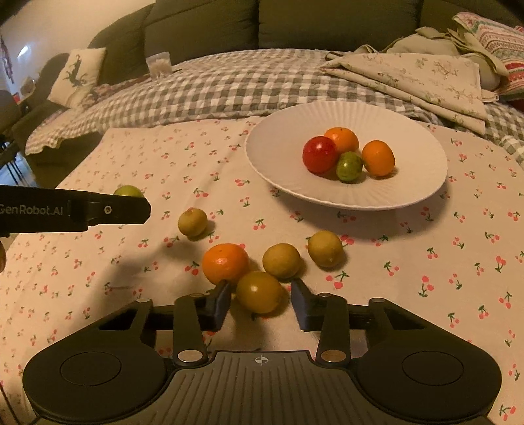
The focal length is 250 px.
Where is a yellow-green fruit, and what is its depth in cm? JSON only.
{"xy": [259, 291], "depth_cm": 15.4}
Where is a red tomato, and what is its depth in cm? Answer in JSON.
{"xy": [319, 154], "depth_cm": 22.5}
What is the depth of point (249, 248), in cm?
20.5
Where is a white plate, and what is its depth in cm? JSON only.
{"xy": [278, 157], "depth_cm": 25.1}
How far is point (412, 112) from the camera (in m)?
0.28
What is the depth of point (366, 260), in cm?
17.8
